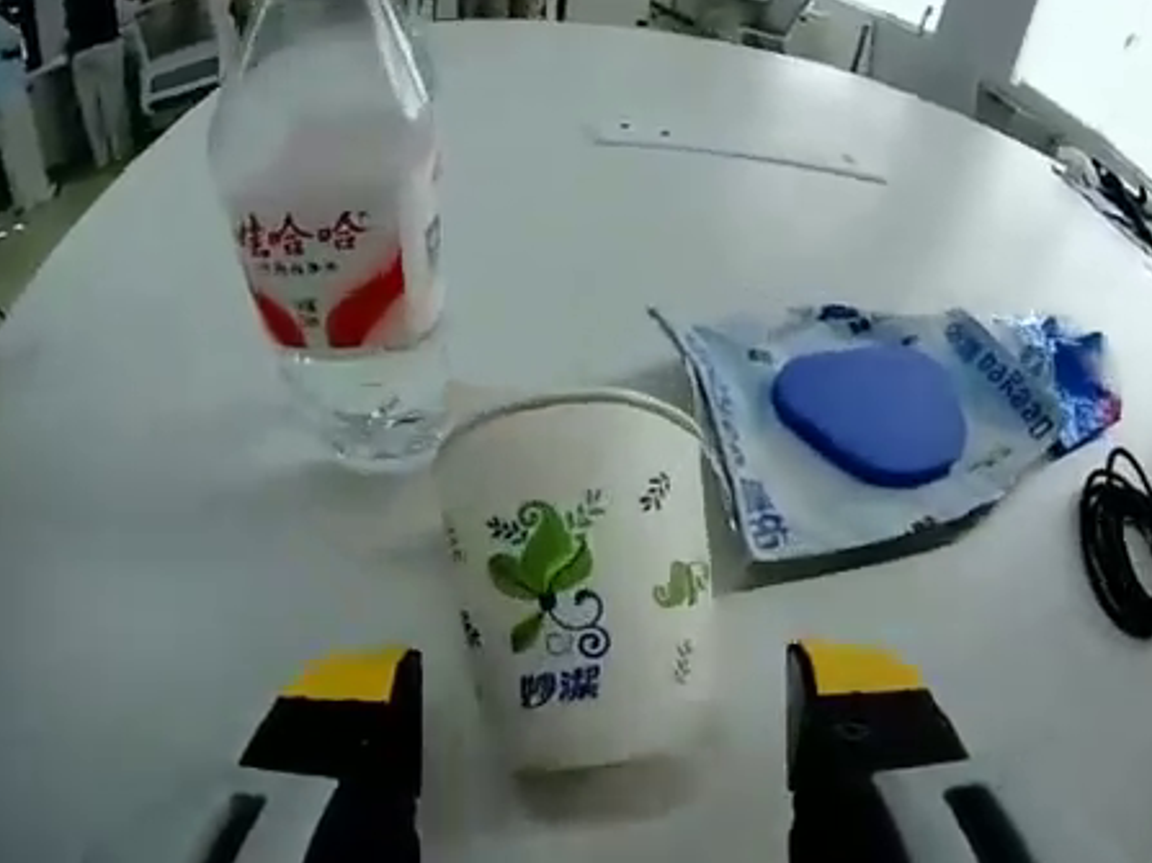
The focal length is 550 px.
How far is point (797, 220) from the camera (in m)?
0.347
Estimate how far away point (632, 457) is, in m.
0.122
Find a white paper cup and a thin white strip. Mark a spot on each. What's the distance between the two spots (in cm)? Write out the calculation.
White paper cup: at (576, 583), depth ≈ 10.5 cm
Thin white strip: at (740, 148), depth ≈ 42.2 cm
Gap in the image plane ≈ 29.1 cm
Depth gap = 42.2 − 10.5 = 31.7 cm
Straight-line distance = √(gap in the image plane² + depth gap²) = √(29.1² + 31.7²) = 43.0 cm
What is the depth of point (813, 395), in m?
0.216
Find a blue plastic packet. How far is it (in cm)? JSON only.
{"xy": [797, 513], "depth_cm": 18.1}
